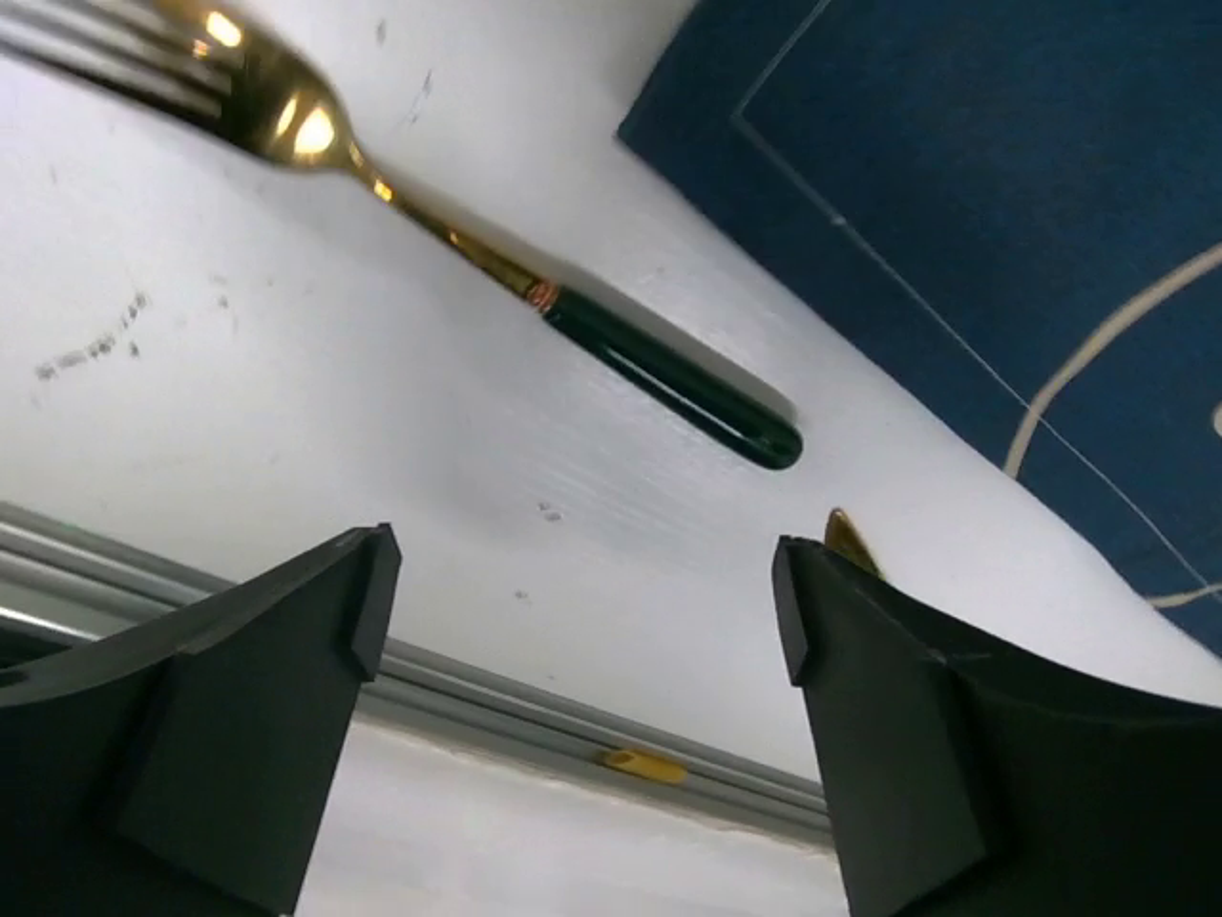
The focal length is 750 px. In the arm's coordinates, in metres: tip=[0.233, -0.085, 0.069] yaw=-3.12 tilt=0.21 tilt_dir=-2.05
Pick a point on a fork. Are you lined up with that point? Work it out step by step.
Fork: pixel (197, 62)
Where the gripper would land: (566, 381)
Error right in the image ≈ -0.067 m
Error up in the image ≈ 0.077 m
Image right, in the arm's axes = (cos(yaw), sin(yaw)) = (cos(-3.12), sin(-3.12)) = (-1.000, -0.022)
Image up, in the arm's axes = (-sin(yaw), cos(yaw)) = (0.022, -1.000)
Move = error right × image right + error up × image up = -0.067 × (-1.000, -0.022) + 0.077 × (0.022, -1.000) = (0.069, -0.076) m
Goal = tip + move = (0.233, -0.085) + (0.069, -0.076) = (0.302, -0.161) m
Distance to move = √(0.069² + (-0.076)²) = 0.103 m
Lined up (within 0.02 m)? 0.103 ≥ 0.02, so no
